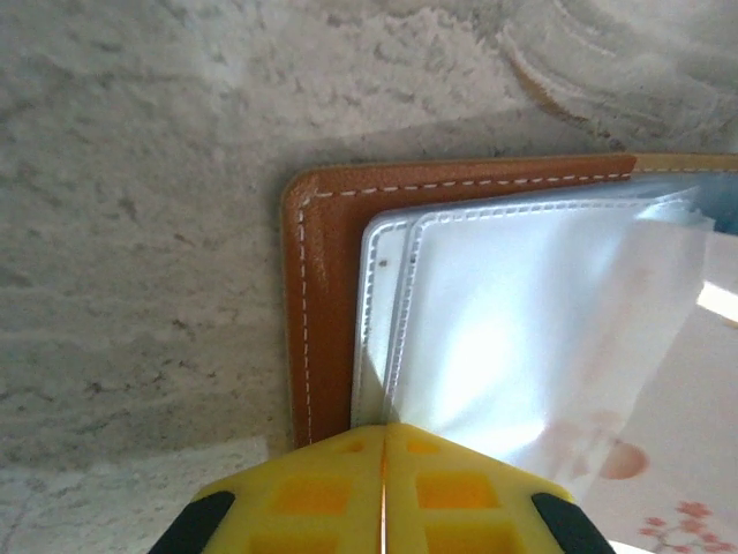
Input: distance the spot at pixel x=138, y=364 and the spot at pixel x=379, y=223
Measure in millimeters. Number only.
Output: 39
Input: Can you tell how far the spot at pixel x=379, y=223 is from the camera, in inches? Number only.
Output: 2.6
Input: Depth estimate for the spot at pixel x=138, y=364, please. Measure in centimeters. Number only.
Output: 6.3
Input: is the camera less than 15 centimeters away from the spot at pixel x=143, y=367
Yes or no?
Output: yes
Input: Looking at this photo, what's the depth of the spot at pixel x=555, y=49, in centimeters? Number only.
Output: 7.0
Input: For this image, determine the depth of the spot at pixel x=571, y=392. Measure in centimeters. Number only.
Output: 10.1
